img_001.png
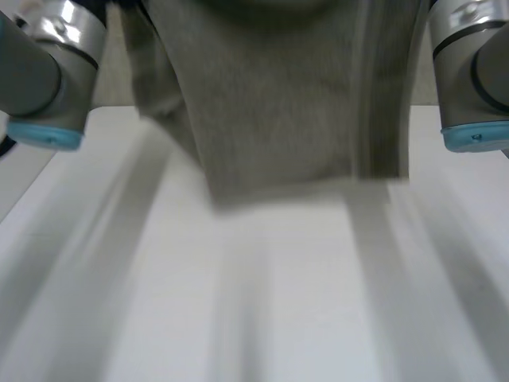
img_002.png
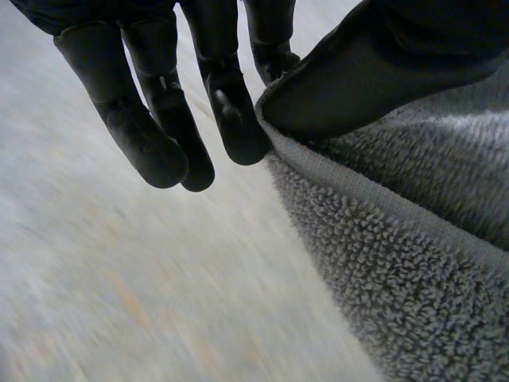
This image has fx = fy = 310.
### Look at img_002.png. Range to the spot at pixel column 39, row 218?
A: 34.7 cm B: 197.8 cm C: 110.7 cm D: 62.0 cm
D

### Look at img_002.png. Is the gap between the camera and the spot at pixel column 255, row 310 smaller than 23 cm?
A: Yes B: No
B

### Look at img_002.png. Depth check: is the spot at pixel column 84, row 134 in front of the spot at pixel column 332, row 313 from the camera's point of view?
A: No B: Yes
A

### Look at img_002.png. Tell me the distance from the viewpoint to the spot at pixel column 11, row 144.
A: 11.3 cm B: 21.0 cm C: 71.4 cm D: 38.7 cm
C

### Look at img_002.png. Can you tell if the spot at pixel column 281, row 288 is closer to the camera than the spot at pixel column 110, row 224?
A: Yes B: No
A

